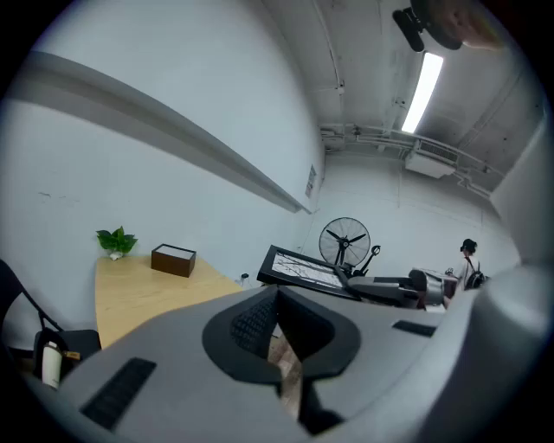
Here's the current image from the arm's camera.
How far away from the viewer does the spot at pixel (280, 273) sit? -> ~6.6 in.
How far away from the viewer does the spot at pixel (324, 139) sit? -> ~102.4 in.
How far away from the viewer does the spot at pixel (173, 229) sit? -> ~27.8 in.
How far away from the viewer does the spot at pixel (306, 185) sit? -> ~87.9 in.
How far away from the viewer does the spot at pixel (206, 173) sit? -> ~32.4 in.
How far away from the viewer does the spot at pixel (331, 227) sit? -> ~77.3 in.
